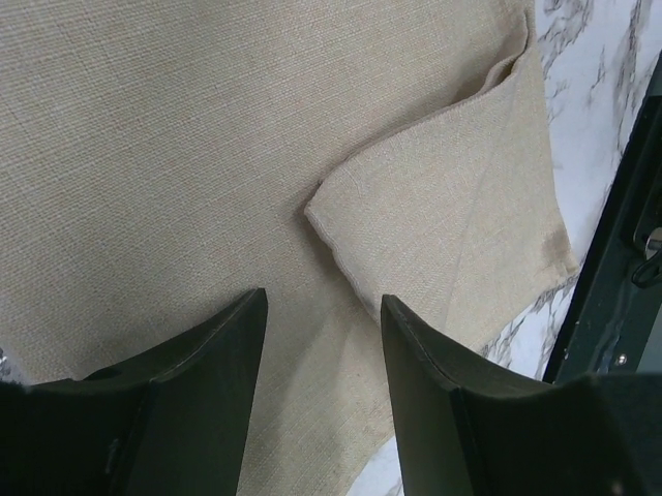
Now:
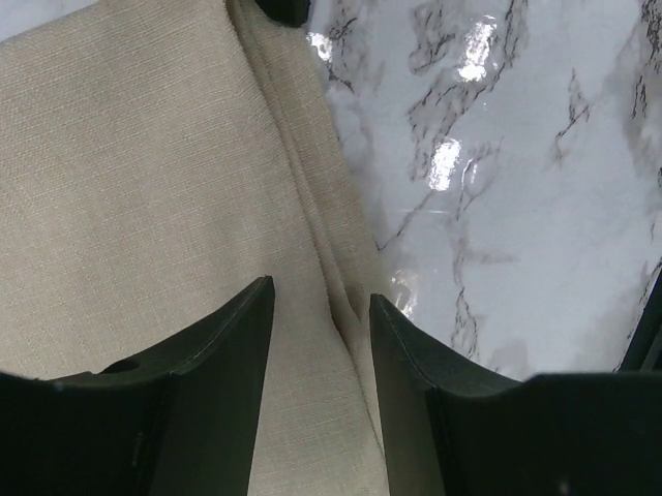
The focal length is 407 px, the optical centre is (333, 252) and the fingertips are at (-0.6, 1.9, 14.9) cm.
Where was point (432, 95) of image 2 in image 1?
[549, 33]
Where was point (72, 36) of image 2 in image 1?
out of view
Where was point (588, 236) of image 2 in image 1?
[590, 159]
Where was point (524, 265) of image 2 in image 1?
[565, 173]
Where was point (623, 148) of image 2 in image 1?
[611, 106]
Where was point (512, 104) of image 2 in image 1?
[579, 57]
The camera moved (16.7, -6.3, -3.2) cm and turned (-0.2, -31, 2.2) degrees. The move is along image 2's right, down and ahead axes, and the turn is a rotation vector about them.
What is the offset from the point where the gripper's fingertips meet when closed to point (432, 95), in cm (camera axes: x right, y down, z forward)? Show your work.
Match in image 1: (549, 33)
Lens distortion: small
Corrected for the turn = (549, 33) rotated by (0.2, 31, -2.2) degrees = (991, -143)
Disparity in x = 991 - 432 = 559 px
Pixels from centre = 991 - 333 = 658 px
Depth = (focal length · move right - pixels from centre · move ahead) / disparity = (407 · 16.7 - 658 · (-3.2)) / 559 = (6796.9 - (-2105.6)) / 559 = 8902.5 / 559 = 15.9 cm
Right of the camera = (x - centre x) · depth / focal length = (432 - 333) · 15.9 / 407 = 3.9 cm
Down from the camera = (y - centre y) · depth / focal length = (95 - 252) · 15.9 / 407 = -6.1 cm
Offset = (right, down, depth) - fingertips = (3.9, -6.1, 15.9) - (-0.6, 1.9, 14.9) = (4.5, -8.0, 1.0) cm
Is that point where the fingertips would close? no
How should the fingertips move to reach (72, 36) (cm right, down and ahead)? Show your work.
Match in image 1: out of view, so can't triangulate
Depth by eye ≈ 15.1 cm
Right of the camera ≈ -9.8 cm
Down from the camera ≈ -8.2 cm
Offset = (right, down, depth) - fingertips = (-9.8, -8.2, 15.1) - (-0.6, 1.9, 14.9) = (-9.2, -10.1, 0.2) cm
Is that point where the fingertips would close? no
